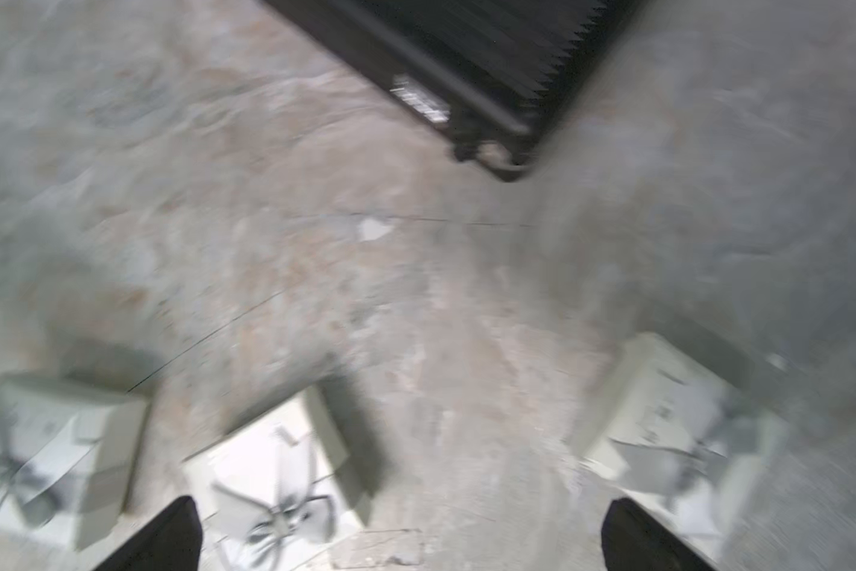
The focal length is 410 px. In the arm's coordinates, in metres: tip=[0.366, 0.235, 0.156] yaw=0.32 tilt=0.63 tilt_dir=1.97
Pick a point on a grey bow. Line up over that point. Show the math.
Grey bow: pixel (261, 526)
Going straight down, the gripper lands at: (411, 425)
Error right in the image ≈ -0.075 m
Error up in the image ≈ -0.043 m
Image right, in the arm's axes = (cos(yaw), sin(yaw)) = (cos(0.32), sin(0.32)) = (0.949, 0.315)
Image up, in the arm's axes = (-sin(yaw), cos(yaw)) = (-0.315, 0.949)
Move = error right · image right + error up · image up = -0.075 · (0.949, 0.315) + (-0.043) · (-0.315, 0.949) = (-0.058, -0.064) m
Goal = tip + move = (0.366, 0.235) + (-0.058, -0.064) = (0.308, 0.171) m
Distance to move = √((-0.058)² + (-0.064)²) = 0.086 m
Lined up to begin with (within 0.02 m)? 0.086 ≥ 0.02, so no
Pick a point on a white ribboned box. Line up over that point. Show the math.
White ribboned box: pixel (237, 463)
Going straight down, the gripper lands at: (411, 425)
Error right in the image ≈ -0.090 m
Error up in the image ≈ -0.014 m
Image right, in the arm's axes = (cos(yaw), sin(yaw)) = (cos(0.32), sin(0.32)) = (0.949, 0.315)
Image up, in the arm's axes = (-sin(yaw), cos(yaw)) = (-0.315, 0.949)
Move = error right · image right + error up · image up = -0.090 · (0.949, 0.315) + (-0.014) · (-0.315, 0.949) = (-0.081, -0.042) m
Goal = tip + move = (0.366, 0.235) + (-0.081, -0.042) = (0.285, 0.193) m
Distance to move = √((-0.081)² + (-0.042)²) = 0.091 m
Lined up to begin with (within 0.02 m)? 0.091 ≥ 0.02, so no
